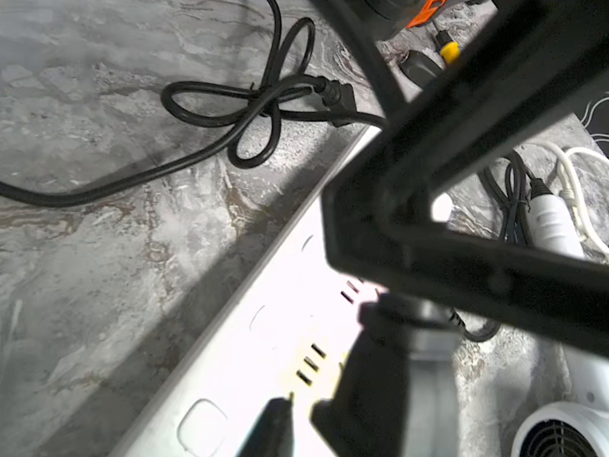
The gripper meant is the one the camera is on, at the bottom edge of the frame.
Q1. Is the white power strip @ (273, 347) on the gripper's right or left side?
(A) right (B) left
A1. (B) left

Q2. The white power strip @ (273, 347) is how far from the camera?
(A) 13.1 in (B) 9.3 in (C) 6.6 in
A2. (C) 6.6 in

